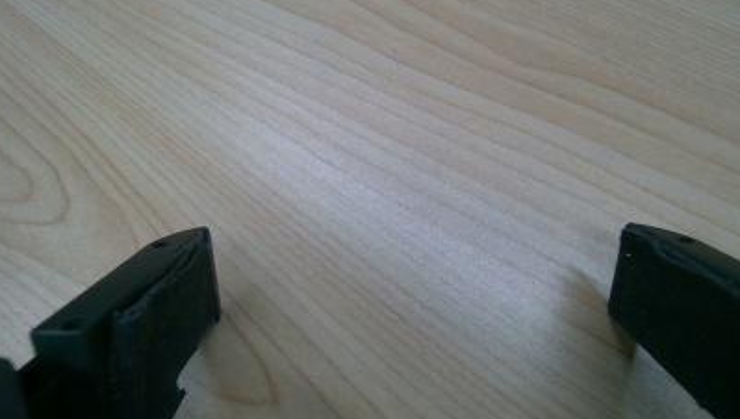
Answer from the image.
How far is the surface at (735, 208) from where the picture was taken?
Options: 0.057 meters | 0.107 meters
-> 0.107 meters
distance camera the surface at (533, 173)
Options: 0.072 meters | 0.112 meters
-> 0.112 meters
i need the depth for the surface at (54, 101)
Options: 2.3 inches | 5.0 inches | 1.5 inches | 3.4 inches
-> 5.0 inches
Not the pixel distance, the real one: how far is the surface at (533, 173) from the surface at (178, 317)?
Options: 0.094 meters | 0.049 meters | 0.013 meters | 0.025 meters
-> 0.094 meters
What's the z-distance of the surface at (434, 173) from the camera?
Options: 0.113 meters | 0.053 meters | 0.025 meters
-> 0.113 meters
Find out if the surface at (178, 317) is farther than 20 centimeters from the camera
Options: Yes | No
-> No
